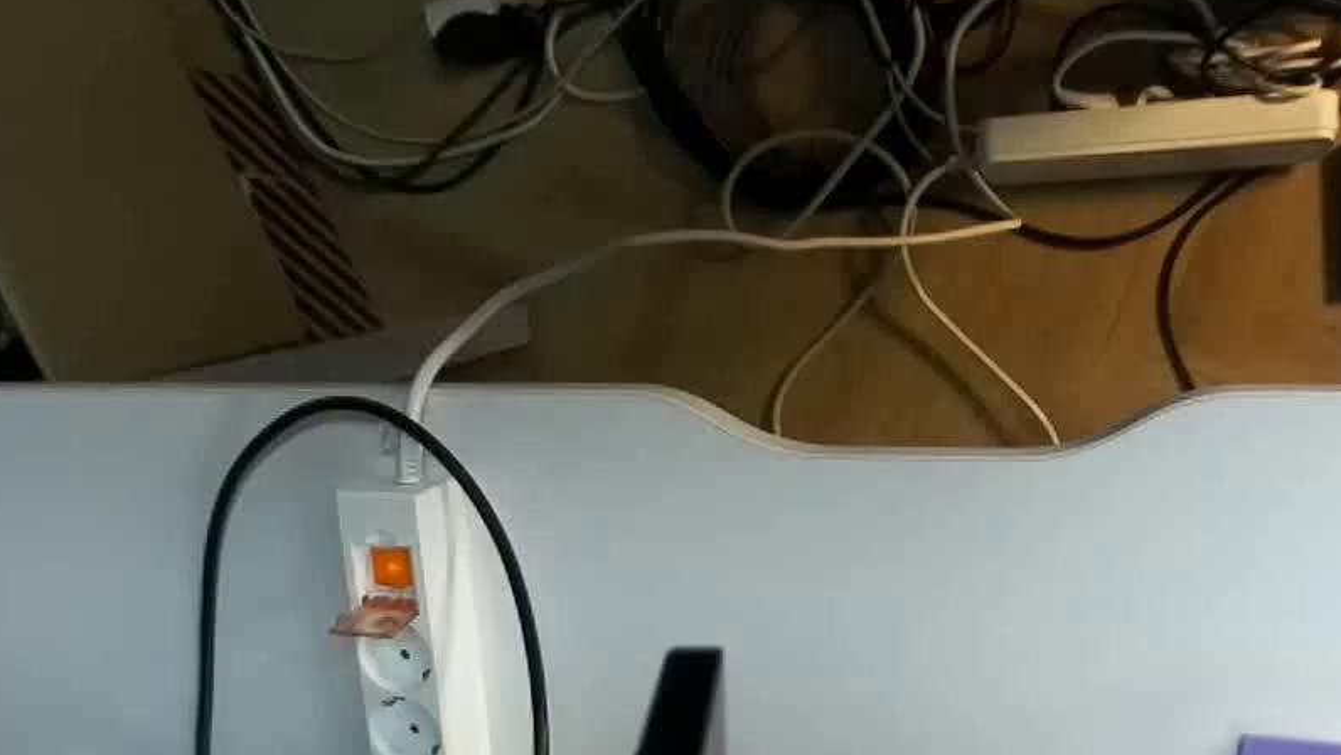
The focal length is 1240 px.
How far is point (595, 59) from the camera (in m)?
1.28
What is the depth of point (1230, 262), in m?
1.20
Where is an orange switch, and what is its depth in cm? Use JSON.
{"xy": [386, 558], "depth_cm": 60.3}
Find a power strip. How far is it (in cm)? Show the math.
Location: (1208, 132)
Edges: (978, 152), (1338, 124)
Span in the image = √((1338 - 978)² + (152 - 124)²) = 361 px
Physical span ≈ 31.2 cm
Distance = focal length · physical span / span in the image = 1240 · 31.2 / 361 = 107.2 cm
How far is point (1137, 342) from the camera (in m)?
1.24
